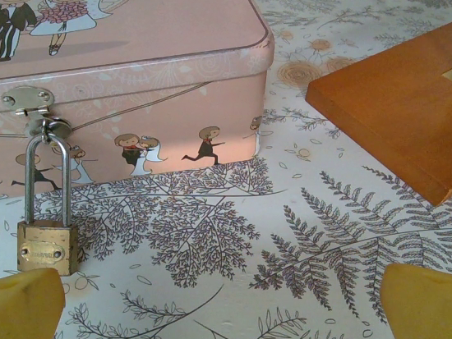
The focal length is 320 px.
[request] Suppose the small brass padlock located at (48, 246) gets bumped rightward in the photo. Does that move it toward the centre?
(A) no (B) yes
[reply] B
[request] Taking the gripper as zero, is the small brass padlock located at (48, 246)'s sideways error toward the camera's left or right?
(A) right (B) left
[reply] B
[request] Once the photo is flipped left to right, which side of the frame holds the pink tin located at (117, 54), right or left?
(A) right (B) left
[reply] A
